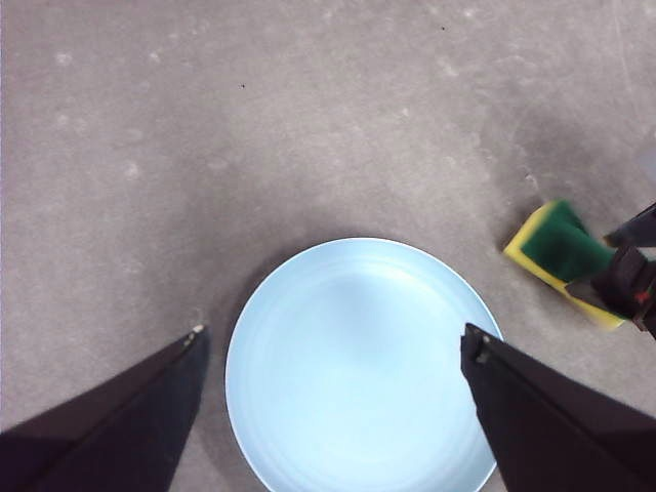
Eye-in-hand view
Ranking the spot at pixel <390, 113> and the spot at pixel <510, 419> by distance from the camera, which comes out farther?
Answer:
spot at pixel <390, 113>
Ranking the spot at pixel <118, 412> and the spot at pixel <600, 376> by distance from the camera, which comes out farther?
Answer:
spot at pixel <600, 376>
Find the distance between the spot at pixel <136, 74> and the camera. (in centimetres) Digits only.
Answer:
44.2
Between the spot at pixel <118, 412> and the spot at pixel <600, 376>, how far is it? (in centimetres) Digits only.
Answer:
38.4
